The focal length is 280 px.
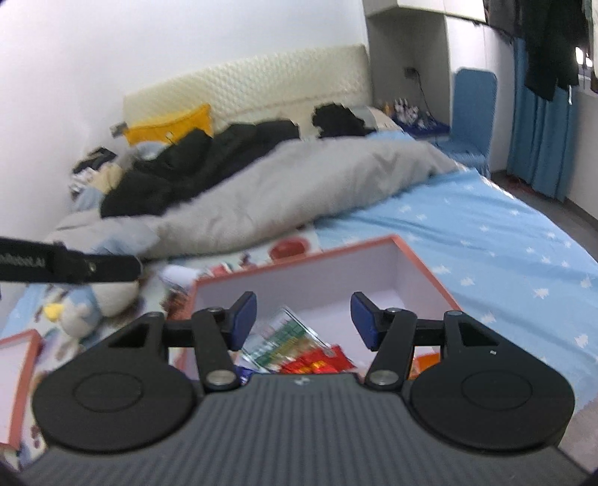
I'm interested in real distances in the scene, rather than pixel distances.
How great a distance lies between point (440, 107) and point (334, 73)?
792 millimetres

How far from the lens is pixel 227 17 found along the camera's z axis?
58.04 inches

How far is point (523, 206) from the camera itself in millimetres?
639

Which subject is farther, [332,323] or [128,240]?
[128,240]

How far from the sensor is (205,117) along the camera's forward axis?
5.371 ft

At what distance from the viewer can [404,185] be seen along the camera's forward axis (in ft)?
2.536

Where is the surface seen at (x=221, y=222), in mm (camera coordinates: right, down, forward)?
(-206, -21, 670)

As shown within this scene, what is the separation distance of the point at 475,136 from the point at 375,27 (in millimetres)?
1075

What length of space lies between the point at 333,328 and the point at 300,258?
0.426 feet

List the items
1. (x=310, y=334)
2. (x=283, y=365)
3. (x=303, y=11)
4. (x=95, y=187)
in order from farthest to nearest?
(x=303, y=11) → (x=95, y=187) → (x=310, y=334) → (x=283, y=365)

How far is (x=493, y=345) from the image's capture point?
6.3 cm

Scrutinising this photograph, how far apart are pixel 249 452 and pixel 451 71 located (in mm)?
2008

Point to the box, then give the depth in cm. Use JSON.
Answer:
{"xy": [422, 267], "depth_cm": 36.1}

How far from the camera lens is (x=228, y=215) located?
2.277ft

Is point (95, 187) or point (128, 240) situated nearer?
point (128, 240)

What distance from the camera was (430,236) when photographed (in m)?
0.591

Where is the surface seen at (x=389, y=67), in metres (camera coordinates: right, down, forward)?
(0.648, -1.247, 1.767)

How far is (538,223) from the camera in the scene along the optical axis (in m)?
0.557
